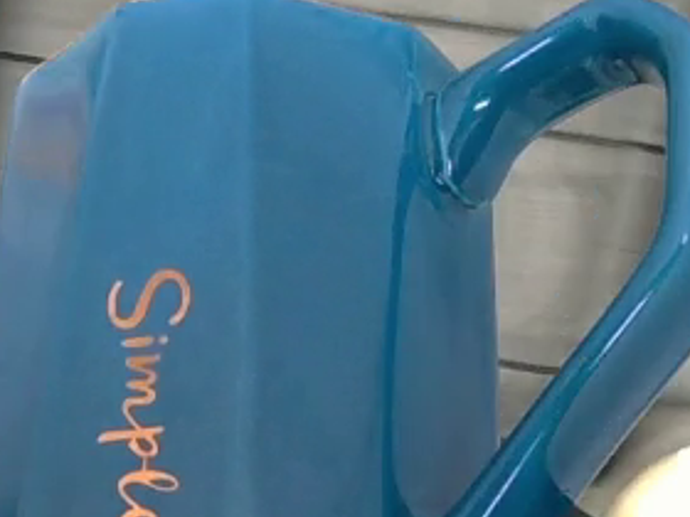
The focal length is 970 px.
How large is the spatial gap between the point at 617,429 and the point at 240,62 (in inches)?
2.39

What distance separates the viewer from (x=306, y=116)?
0.386ft

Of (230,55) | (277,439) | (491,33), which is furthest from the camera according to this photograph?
(491,33)

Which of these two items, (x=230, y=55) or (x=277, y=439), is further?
(x=230, y=55)

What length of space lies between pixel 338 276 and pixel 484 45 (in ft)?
1.013

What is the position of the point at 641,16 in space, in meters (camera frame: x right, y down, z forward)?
(0.033, -0.027, 0.115)

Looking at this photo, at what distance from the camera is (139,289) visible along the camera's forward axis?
10.8 centimetres

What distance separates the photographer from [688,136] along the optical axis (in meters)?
0.105

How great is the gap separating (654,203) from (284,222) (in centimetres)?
31.7

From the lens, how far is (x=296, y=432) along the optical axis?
10.0 cm

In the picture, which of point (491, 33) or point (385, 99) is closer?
point (385, 99)

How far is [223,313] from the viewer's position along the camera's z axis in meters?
0.104

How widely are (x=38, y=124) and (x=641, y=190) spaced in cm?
31.2

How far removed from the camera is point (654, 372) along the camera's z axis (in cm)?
9.8

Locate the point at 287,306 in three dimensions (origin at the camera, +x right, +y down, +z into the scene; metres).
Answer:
(-0.006, 0.005, 0.105)

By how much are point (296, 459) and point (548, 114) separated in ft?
0.176

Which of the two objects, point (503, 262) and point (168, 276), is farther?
point (503, 262)

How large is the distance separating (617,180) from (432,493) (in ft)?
1.040

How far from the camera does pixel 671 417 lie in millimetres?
397

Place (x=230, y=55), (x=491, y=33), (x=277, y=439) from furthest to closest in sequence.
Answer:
(x=491, y=33) → (x=230, y=55) → (x=277, y=439)

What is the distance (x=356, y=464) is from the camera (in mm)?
100

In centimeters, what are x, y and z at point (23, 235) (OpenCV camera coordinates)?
(-4.1, -0.3, 12.2)

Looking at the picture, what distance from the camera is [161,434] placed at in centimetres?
10.0
